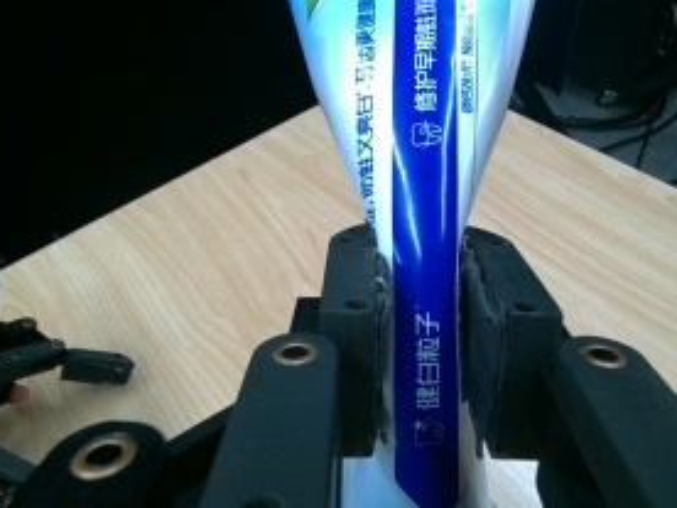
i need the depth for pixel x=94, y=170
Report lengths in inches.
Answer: I'd estimate 24.2 in.
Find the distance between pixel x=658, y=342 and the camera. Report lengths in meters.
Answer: Depth: 0.311 m.
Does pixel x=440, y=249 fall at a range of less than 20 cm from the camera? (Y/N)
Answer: Y
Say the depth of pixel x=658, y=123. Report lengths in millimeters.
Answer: Estimated at 1418 mm.
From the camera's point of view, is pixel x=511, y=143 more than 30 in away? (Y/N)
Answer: N
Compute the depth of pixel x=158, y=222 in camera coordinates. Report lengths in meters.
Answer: Pixel x=158, y=222 sits about 0.467 m away.
